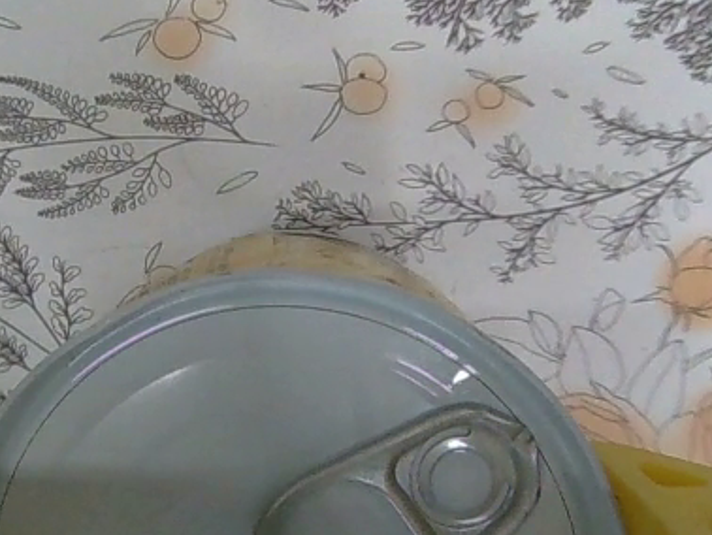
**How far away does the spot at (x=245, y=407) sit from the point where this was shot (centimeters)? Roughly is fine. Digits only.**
8

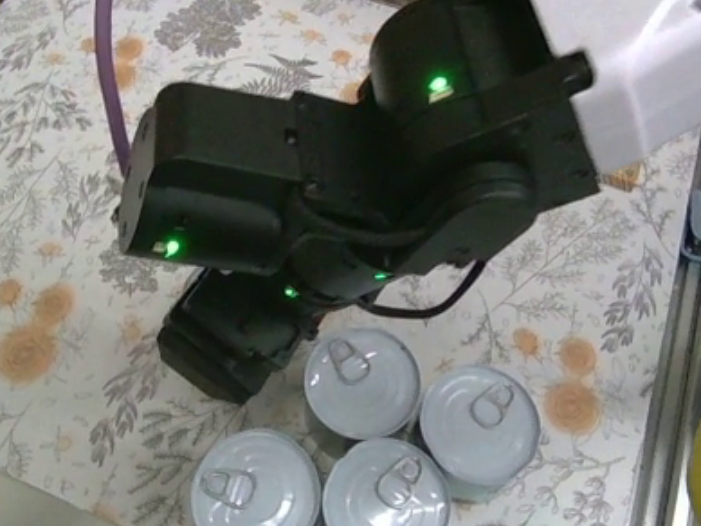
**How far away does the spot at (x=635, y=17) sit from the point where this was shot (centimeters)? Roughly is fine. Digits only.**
21

